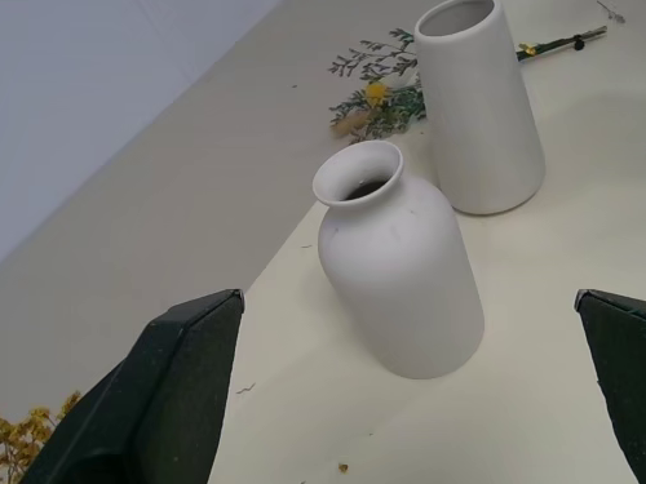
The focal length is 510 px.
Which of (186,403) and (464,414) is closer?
(186,403)

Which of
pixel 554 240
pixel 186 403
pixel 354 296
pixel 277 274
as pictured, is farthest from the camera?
pixel 277 274

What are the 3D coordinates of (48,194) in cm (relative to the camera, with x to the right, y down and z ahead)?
(-35.0, -6.1, 67.7)

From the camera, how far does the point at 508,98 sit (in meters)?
0.321

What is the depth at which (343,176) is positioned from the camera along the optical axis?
0.258 metres

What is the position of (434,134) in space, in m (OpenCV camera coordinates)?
(0.079, -0.075, 0.359)

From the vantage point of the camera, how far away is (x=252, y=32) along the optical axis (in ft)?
2.799

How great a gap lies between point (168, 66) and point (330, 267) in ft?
2.040

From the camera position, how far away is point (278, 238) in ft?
1.535

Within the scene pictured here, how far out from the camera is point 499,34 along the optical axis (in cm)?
29.8

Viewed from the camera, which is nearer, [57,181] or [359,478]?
[359,478]

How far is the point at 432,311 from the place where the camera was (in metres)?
0.266

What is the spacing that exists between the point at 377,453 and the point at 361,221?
14.5cm

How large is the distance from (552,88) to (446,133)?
173mm

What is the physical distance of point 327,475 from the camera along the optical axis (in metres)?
0.296

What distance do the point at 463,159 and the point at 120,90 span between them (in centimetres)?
55.3

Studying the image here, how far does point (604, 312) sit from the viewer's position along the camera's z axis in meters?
0.089

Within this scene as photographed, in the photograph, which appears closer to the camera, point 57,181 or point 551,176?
point 551,176

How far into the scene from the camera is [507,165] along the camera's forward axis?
346mm

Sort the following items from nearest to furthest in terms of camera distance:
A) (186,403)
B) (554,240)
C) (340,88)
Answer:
1. (186,403)
2. (554,240)
3. (340,88)

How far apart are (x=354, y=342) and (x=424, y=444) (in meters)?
0.092

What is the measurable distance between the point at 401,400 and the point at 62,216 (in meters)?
0.552

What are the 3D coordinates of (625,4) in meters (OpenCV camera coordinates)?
(0.298, -0.235, 0.488)
